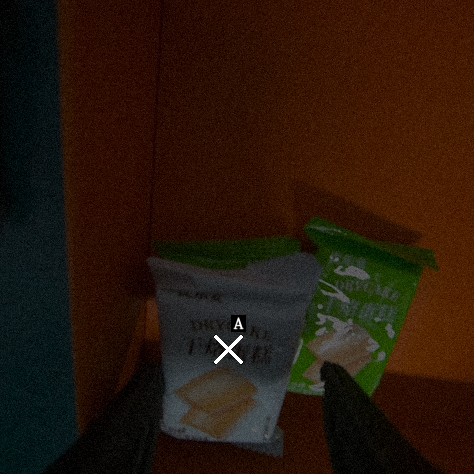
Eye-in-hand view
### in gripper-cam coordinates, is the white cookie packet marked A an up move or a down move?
Up

